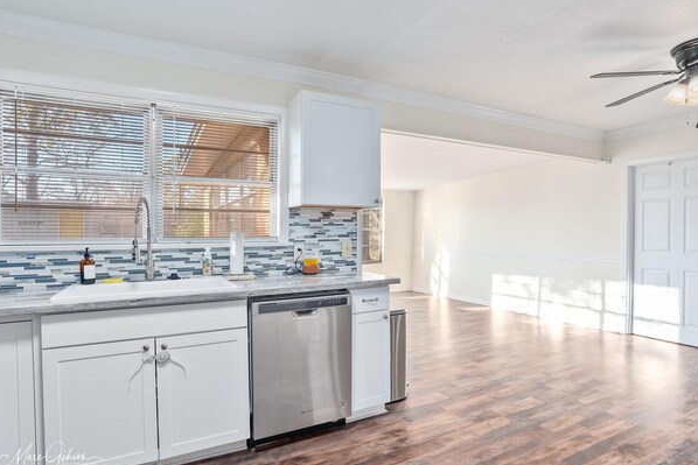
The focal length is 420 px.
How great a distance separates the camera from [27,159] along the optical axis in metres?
2.42

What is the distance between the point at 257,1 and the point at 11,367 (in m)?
2.08

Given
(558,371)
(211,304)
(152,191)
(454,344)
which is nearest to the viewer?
(211,304)

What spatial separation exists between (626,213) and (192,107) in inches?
186

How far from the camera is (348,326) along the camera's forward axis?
2531mm

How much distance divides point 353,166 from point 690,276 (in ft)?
12.8

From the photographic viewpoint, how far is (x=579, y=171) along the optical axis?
17.7ft

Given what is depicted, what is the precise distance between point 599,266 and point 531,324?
3.69 ft

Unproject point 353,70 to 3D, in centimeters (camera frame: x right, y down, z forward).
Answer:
(3, -119, 306)

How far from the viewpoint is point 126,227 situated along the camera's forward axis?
8.62 feet

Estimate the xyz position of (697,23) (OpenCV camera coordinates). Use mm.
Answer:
(1971, -1181, 2322)

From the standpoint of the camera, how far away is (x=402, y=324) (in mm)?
2909

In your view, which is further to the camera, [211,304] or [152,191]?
[152,191]

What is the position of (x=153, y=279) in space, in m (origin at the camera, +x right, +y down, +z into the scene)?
(-1.17, 0.28, 2.53)

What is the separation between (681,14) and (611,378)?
2665 mm

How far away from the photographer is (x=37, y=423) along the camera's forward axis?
1.87 meters

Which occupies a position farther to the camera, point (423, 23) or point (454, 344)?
point (454, 344)

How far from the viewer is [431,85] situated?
3.34 metres

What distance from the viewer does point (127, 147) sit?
265 cm

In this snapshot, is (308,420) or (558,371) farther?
(558,371)

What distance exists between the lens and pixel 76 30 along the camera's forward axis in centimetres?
246

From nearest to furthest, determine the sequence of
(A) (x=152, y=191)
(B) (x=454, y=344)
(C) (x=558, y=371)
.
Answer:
(A) (x=152, y=191) < (C) (x=558, y=371) < (B) (x=454, y=344)

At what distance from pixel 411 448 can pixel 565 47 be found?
264 centimetres
